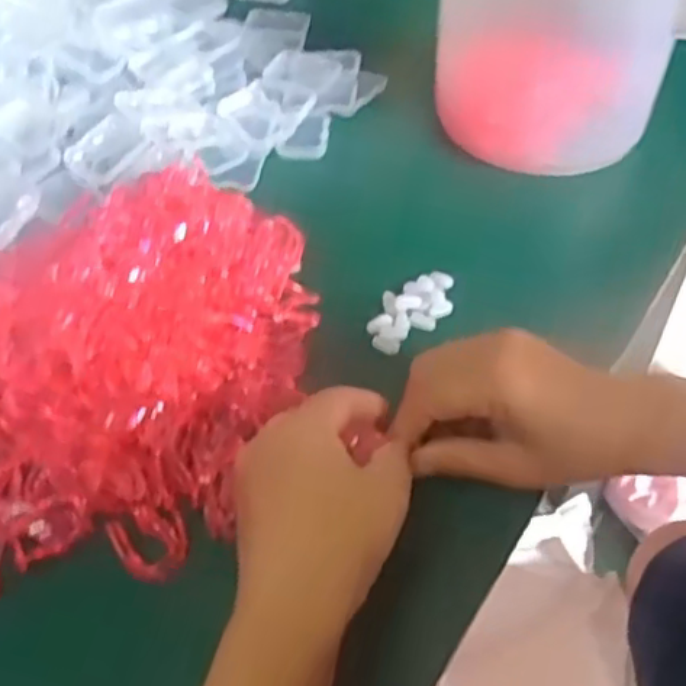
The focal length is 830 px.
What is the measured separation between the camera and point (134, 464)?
0.389 m

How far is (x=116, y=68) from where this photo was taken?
2.065 feet

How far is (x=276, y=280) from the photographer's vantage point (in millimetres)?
469

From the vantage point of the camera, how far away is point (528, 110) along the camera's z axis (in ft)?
1.997

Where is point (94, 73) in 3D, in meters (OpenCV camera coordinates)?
(-0.186, -0.203, 0.631)

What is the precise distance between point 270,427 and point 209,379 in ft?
0.275

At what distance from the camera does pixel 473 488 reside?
393mm

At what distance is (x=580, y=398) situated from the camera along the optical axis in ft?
1.221

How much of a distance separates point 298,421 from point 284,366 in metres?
0.103

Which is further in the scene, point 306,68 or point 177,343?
point 306,68

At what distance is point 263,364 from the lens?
0.433m

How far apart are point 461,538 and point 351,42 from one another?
2.000 ft

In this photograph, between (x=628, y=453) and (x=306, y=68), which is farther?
(x=306, y=68)

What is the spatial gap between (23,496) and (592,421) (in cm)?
26.2

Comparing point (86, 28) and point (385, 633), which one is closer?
point (385, 633)

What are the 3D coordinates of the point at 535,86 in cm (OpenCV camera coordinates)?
(14.8, -19.6, 62.5)

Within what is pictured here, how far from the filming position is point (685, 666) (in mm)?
532

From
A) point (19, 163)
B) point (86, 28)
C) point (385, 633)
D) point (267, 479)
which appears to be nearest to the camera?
point (267, 479)

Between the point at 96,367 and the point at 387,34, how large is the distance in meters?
0.580

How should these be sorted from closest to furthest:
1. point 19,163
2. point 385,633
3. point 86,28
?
1. point 385,633
2. point 19,163
3. point 86,28

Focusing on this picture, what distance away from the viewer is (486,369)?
1.206 feet

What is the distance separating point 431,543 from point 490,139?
0.321m

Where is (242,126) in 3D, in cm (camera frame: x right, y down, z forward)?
(-7.1, -15.5, 59.5)
